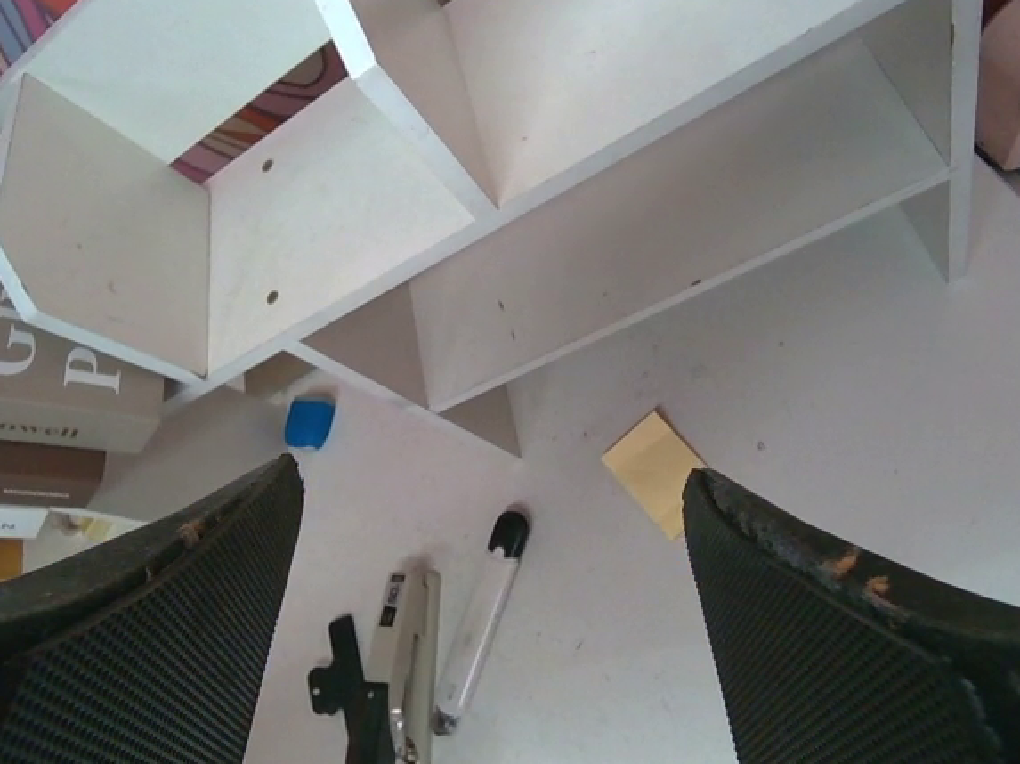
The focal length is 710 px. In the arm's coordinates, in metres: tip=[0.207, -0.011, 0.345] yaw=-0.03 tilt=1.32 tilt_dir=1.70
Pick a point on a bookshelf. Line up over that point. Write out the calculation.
Bookshelf: pixel (547, 157)
Going straight down, the gripper lands at: (790, 620)
Gap right in the picture ~ -0.029 m
Gap up in the picture ~ 0.166 m
Picture right, in the arm's axes = (cos(yaw), sin(yaw)) = (cos(-0.03), sin(-0.03)) = (1.000, -0.030)
Picture up, in the arm's axes = (-sin(yaw), cos(yaw)) = (0.030, 1.000)
Move = gap right * picture right + gap up * picture up = -0.029 * (1.000, -0.030) + 0.166 * (0.030, 1.000) = (-0.024, 0.167) m
Goal = tip + move = (0.207, -0.011) + (-0.024, 0.167) = (0.183, 0.156) m
Length of the move = sqrt((-0.024)**2 + 0.167**2) = 0.169 m
Already lined up (within 0.02 m)? 0.169 >= 0.02, so no
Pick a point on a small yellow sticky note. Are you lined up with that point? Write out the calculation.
Small yellow sticky note: pixel (650, 460)
Going straight down, the gripper lands at: (790, 620)
Gap right in the picture ~ -0.075 m
Gap up in the picture ~ 0.109 m
Picture right, in the arm's axes = (cos(yaw), sin(yaw)) = (cos(-0.03), sin(-0.03)) = (1.000, -0.030)
Picture up, in the arm's axes = (-sin(yaw), cos(yaw)) = (0.030, 1.000)
Move = gap right * picture right + gap up * picture up = -0.075 * (1.000, -0.030) + 0.109 * (0.030, 1.000) = (-0.072, 0.111) m
Goal = tip + move = (0.207, -0.011) + (-0.072, 0.111) = (0.135, 0.100) m
Length of the move = sqrt((-0.072)**2 + 0.111**2) = 0.132 m
Lined up (within 0.02 m)? 0.132 >= 0.02, so no
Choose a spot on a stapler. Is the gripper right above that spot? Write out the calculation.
Stapler: pixel (385, 702)
Going straight down, the gripper lands at: (790, 620)
Gap right in the picture ~ -0.263 m
Gap up in the picture ~ -0.049 m
Picture right, in the arm's axes = (cos(yaw), sin(yaw)) = (cos(-0.03), sin(-0.03)) = (1.000, -0.030)
Picture up, in the arm's axes = (-sin(yaw), cos(yaw)) = (0.030, 1.000)
Move = gap right * picture right + gap up * picture up = -0.263 * (1.000, -0.030) + (-0.049) * (0.030, 1.000) = (-0.264, -0.041) m
Goal = tip + move = (0.207, -0.011) + (-0.264, -0.041) = (-0.057, -0.052) m
Length of the move = sqrt((-0.264)**2 + (-0.041)**2) = 0.267 m
Lined up (within 0.02 m)? 0.267 >= 0.02, so no
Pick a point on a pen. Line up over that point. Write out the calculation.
Pen: pixel (511, 528)
Going straight down, the gripper lands at: (790, 620)
Gap right in the picture ~ -0.180 m
Gap up in the picture ~ 0.071 m
Picture right, in the arm's axes = (cos(yaw), sin(yaw)) = (cos(-0.03), sin(-0.03)) = (1.000, -0.030)
Picture up, in the arm's axes = (-sin(yaw), cos(yaw)) = (0.030, 1.000)
Move = gap right * picture right + gap up * picture up = -0.180 * (1.000, -0.030) + 0.071 * (0.030, 1.000) = (-0.178, 0.076) m
Goal = tip + move = (0.207, -0.011) + (-0.178, 0.076) = (0.029, 0.065) m
Length of the move = sqrt((-0.178)**2 + 0.076**2) = 0.194 m
Already lined up (within 0.02 m)? 0.194 >= 0.02, so no
